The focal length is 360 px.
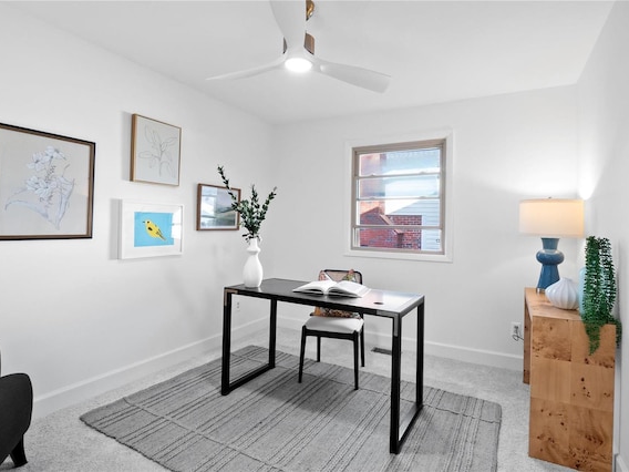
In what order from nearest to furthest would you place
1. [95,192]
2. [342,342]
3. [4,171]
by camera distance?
[4,171] < [95,192] < [342,342]

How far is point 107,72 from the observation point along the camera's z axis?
2.68m

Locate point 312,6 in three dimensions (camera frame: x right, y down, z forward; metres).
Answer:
(-0.01, -1.25, 1.95)

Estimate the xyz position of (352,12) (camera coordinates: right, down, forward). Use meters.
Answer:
(0.22, -1.27, 2.03)

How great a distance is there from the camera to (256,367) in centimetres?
314

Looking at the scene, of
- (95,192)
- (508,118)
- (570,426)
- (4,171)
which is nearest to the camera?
(570,426)

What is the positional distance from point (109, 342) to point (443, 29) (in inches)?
125

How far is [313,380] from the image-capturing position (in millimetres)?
2901

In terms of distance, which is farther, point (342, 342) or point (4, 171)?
point (342, 342)

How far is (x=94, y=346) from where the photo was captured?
8.71 ft

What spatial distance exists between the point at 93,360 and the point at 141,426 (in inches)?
28.6

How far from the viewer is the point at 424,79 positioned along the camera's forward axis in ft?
9.59

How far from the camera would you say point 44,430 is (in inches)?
86.0

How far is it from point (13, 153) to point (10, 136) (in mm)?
95

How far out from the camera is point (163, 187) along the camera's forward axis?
10.3 feet

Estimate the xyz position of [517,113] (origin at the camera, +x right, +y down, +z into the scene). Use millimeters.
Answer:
(1795, -1080, 3094)

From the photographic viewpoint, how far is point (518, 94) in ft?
10.1

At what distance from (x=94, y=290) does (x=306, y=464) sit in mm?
1890

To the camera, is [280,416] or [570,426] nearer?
[570,426]

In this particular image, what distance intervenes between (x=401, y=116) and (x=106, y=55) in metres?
2.59

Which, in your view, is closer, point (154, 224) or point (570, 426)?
point (570, 426)

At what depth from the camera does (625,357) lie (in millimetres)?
1697

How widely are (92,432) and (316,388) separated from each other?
4.76ft
